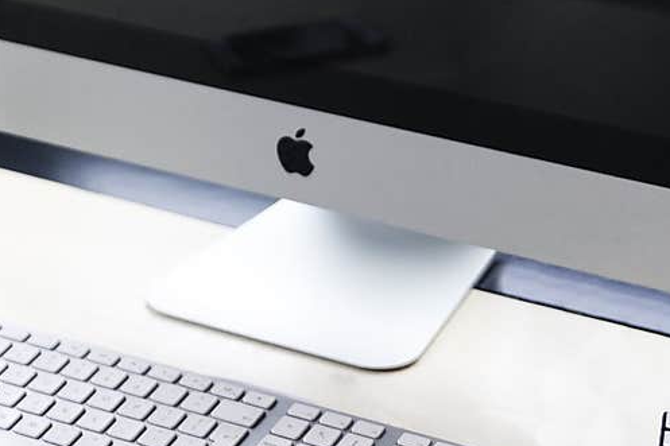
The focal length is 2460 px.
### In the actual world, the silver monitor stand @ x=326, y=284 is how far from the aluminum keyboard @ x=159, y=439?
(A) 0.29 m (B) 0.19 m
B

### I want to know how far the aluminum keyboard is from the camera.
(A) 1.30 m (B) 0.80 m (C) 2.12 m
A

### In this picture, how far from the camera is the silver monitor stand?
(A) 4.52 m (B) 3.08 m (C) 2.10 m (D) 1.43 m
D

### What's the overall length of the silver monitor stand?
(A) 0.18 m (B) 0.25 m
A

